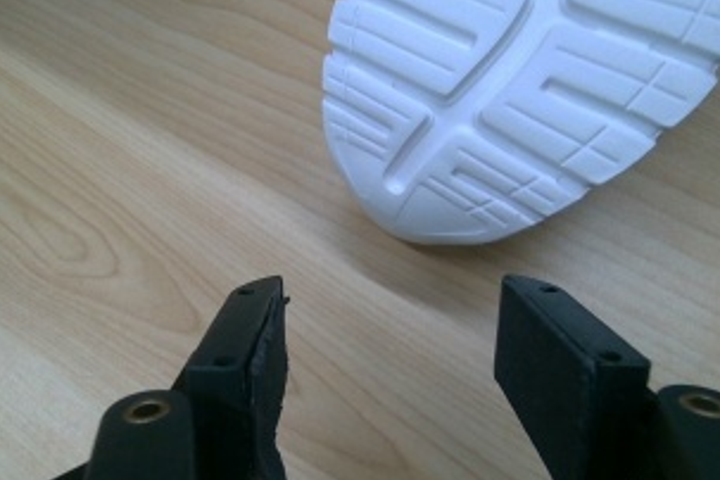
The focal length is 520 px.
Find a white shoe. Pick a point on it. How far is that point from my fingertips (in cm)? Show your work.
Where the fingertips would meet: at (389, 307), depth: about 11.2 cm
White shoe: at (504, 93), depth: about 13.2 cm
Ahead = object depth - fingertip depth = 13.2 - 11.2 = 2.0 cm
Right of the fingertips: about 3.1 cm
Down from the fingertips: about -5.3 cm
Total distance = sqrt(ahead^2 + right^2 + down^2) = sqrt(2.0^2 + 3.1^2 + (-5.3)^2) = 6.5 cm
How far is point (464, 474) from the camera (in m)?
0.150
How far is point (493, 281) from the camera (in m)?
0.170
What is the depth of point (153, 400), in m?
0.069
